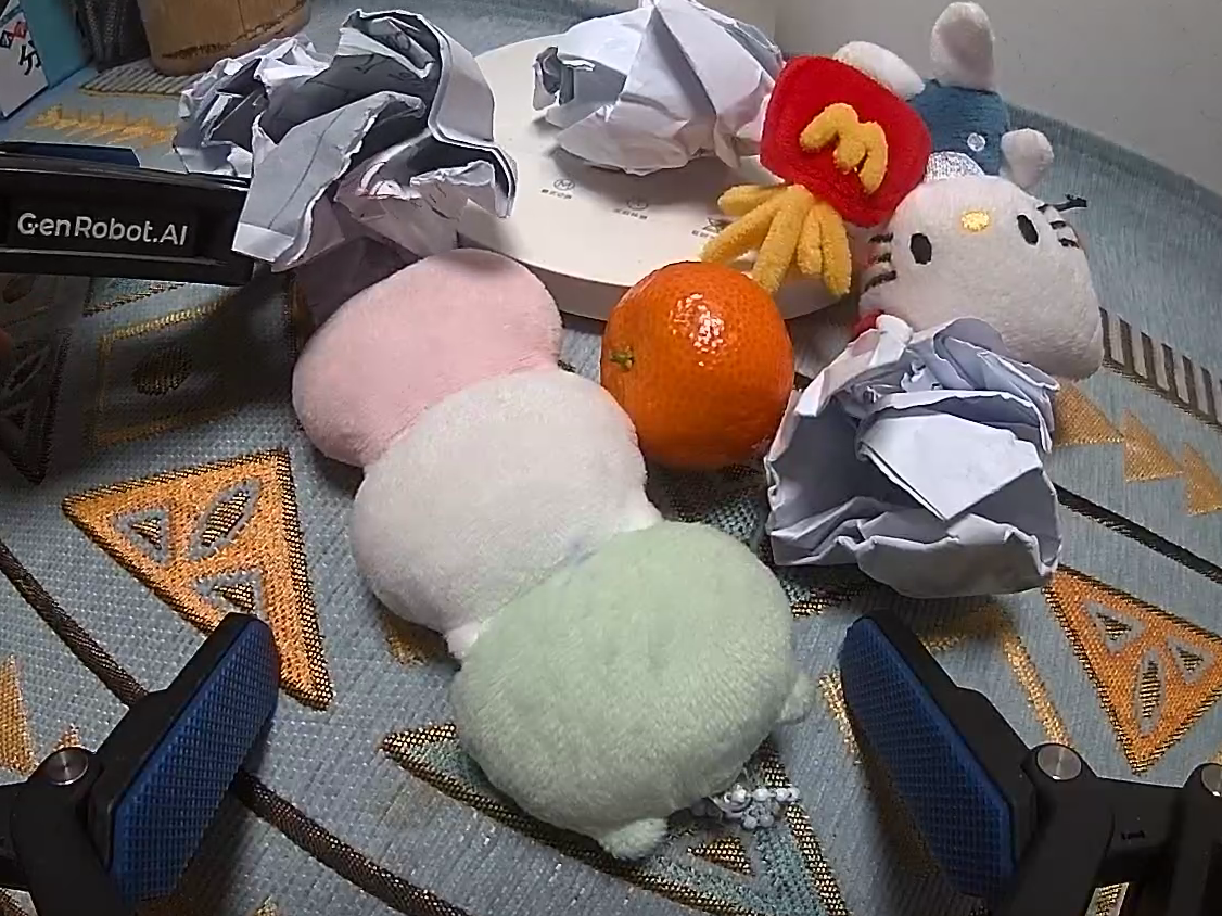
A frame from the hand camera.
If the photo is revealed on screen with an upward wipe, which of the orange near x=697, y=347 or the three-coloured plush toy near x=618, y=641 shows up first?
the three-coloured plush toy
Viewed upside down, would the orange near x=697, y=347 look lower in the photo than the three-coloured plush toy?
yes
